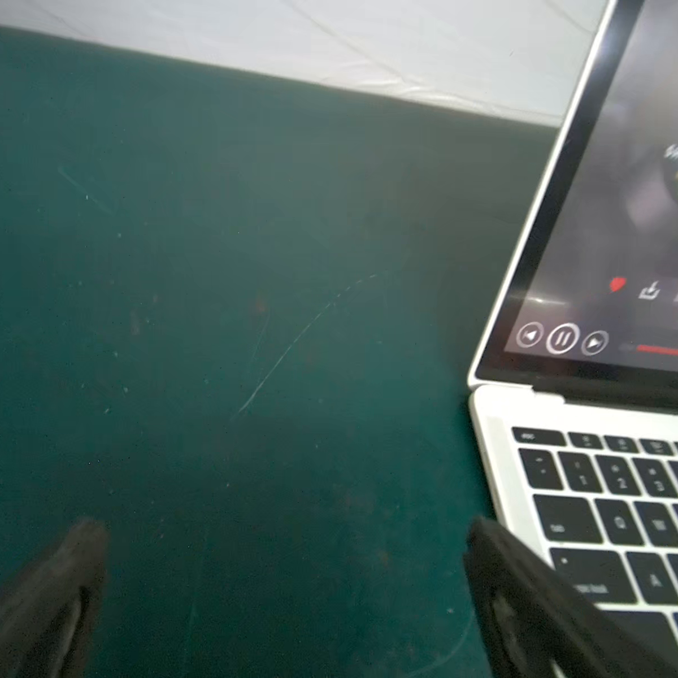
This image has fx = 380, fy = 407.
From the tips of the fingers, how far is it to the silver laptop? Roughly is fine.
about 0.19 meters
